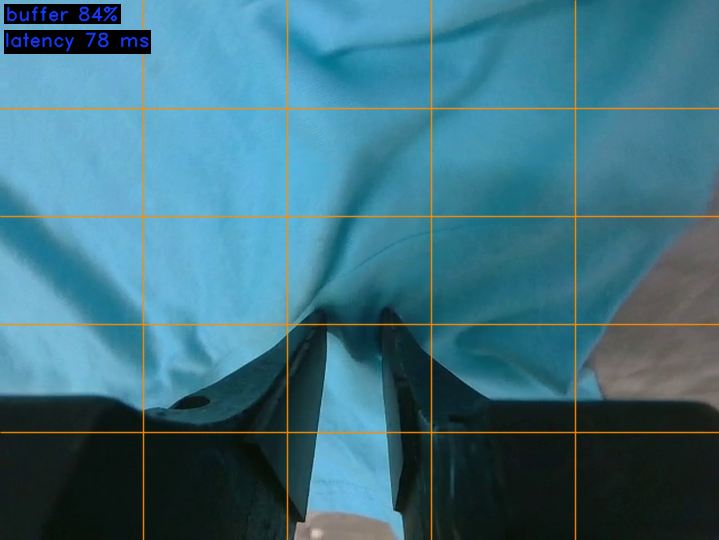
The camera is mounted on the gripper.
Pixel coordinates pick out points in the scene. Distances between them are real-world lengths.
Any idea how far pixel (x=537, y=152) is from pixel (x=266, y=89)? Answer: Approximately 73 millimetres.
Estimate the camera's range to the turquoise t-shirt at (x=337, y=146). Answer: Close to 118 millimetres.
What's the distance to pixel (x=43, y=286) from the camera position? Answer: 168 millimetres, roughly.
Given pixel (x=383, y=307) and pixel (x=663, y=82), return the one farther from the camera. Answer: Pixel (x=383, y=307) lies farther out.
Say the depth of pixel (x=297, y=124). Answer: Looks like 119 millimetres.
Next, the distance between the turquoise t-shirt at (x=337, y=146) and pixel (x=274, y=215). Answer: They're about 32 millimetres apart.
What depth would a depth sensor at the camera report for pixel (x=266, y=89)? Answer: Approximately 117 millimetres.
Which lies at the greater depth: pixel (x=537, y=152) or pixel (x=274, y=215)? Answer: Pixel (x=274, y=215), by depth.
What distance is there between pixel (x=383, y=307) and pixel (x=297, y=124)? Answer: Straight line: 63 millimetres.
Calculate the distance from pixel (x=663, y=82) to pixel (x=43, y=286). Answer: Roughly 211 millimetres in a straight line.
